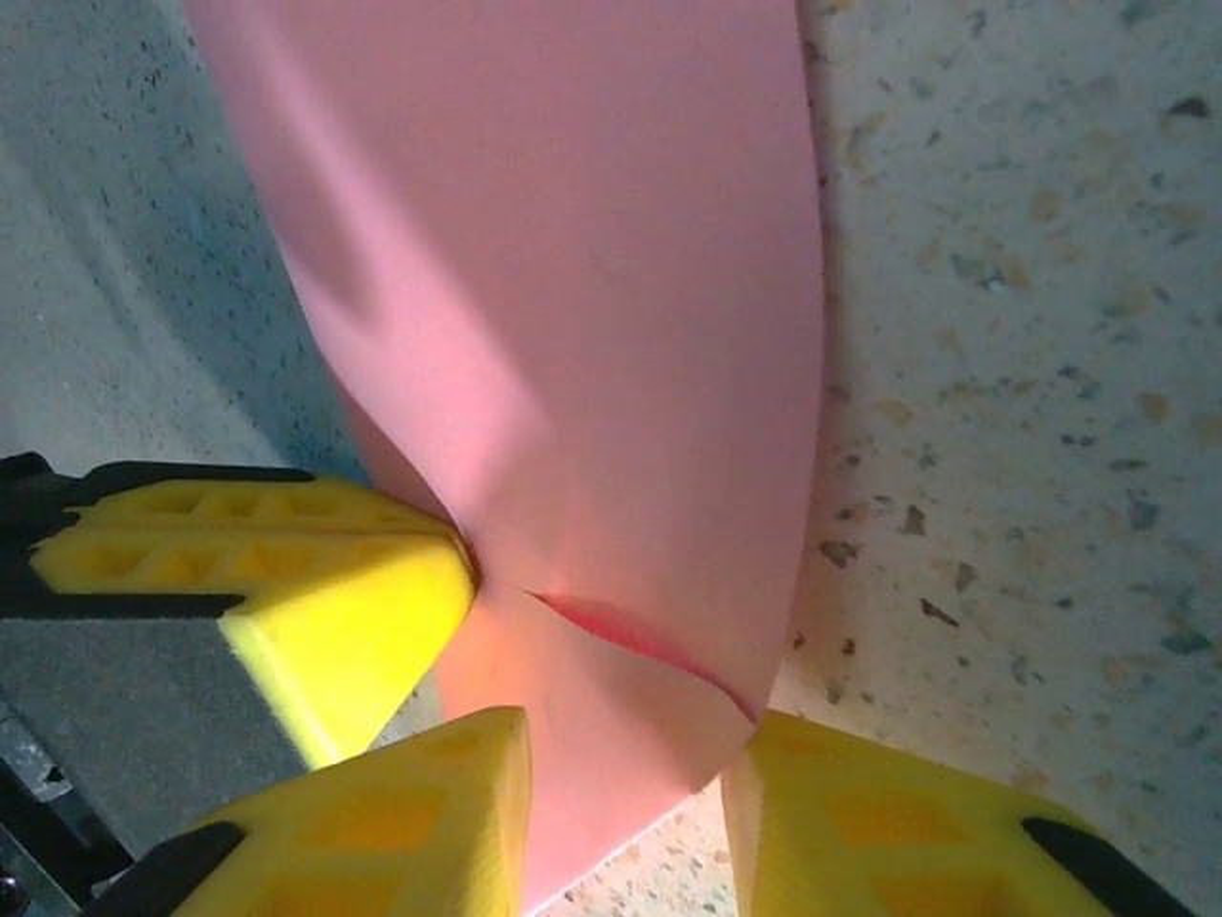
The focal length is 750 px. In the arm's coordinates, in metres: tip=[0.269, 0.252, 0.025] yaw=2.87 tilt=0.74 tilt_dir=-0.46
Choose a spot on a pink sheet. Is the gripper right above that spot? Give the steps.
Pink sheet: pixel (541, 209)
Going straight down, the gripper lands at: (688, 695)
Error right in the image ≈ -0.024 m
Error up in the image ≈ 0.063 m
Image right, in the arm's axes = (cos(yaw), sin(yaw)) = (cos(2.87), sin(2.87)) = (-0.963, 0.268)
Image up, in the arm's axes = (-sin(yaw), cos(yaw)) = (-0.268, -0.963)
Move = error right · image right + error up · image up = -0.024 · (-0.963, 0.268) + 0.063 · (-0.268, -0.963) = (0.006, -0.067) m
Target = tip + move = (0.269, 0.252) + (0.006, -0.067) = (0.275, 0.185) m
Distance to move = √(0.006² + (-0.067)²) = 0.067 m
Lined up (within 0.02 m)? 0.067 ≥ 0.02, so no
